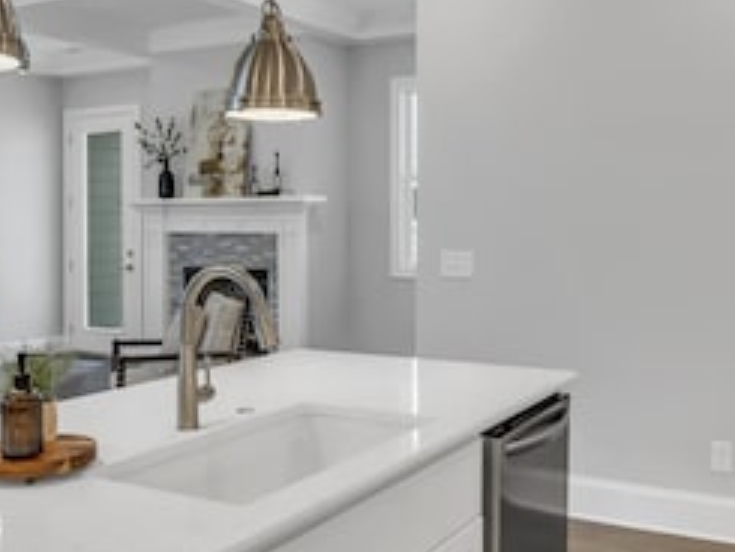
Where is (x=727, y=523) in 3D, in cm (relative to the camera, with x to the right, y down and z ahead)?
(143, 97, 356)

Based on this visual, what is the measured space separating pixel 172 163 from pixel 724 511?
5.02 meters

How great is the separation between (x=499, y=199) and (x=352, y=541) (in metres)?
2.56

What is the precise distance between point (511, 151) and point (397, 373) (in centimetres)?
164

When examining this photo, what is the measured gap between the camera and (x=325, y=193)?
6.64m

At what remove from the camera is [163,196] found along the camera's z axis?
23.1 feet

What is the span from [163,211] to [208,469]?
5.32m

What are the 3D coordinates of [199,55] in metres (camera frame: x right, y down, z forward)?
(-1.32, -1.75, 7.00)

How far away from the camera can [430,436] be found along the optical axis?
1899 mm

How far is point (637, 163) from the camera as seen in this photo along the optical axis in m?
3.65

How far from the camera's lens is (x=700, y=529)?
3.62m

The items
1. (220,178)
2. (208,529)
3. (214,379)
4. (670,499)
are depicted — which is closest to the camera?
(208,529)

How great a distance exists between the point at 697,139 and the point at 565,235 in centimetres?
67

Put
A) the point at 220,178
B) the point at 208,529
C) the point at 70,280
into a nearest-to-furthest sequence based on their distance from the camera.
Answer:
the point at 208,529, the point at 220,178, the point at 70,280

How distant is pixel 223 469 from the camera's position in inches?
80.1

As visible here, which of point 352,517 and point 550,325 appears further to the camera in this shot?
point 550,325

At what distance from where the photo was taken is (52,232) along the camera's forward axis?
28.1 ft

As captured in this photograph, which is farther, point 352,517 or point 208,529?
point 352,517

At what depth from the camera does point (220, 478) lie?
203cm

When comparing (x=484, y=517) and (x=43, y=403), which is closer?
(x=43, y=403)

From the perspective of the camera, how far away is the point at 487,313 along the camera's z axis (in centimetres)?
402

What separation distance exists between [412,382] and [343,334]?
4380mm

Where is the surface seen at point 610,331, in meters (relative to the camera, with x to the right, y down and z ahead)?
(1.02, 0.23, 3.74)
